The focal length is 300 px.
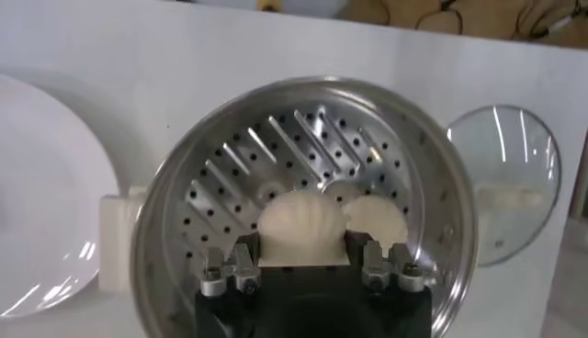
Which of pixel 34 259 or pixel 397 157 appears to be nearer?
pixel 397 157

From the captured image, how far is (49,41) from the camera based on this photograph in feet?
1.224

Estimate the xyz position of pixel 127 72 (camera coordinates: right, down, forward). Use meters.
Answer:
(-0.223, -0.135, 0.397)

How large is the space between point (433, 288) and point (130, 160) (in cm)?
41.1

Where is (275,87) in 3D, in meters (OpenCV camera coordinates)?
(-0.015, -0.064, 0.223)

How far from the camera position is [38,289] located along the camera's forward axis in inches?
16.08

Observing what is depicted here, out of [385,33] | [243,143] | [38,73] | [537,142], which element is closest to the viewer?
[243,143]

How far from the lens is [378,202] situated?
311 mm

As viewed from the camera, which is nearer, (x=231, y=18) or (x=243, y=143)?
(x=243, y=143)

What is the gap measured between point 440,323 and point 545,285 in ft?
1.618

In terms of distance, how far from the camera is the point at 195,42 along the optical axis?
0.406 metres

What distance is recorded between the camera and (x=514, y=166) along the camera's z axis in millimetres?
538

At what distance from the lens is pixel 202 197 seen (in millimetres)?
300

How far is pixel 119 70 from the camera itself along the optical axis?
0.395 meters

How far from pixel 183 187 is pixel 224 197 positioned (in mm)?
41

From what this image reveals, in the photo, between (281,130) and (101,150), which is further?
(101,150)

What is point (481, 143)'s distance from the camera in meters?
0.517

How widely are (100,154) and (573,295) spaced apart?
112.4cm

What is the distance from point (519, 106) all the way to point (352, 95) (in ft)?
1.345

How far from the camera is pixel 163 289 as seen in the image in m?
0.283

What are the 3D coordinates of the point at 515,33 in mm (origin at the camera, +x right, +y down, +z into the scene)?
(928, -594, 1263)

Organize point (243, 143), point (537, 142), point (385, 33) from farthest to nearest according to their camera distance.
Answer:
point (537, 142) → point (385, 33) → point (243, 143)

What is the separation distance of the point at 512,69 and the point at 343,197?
413 millimetres
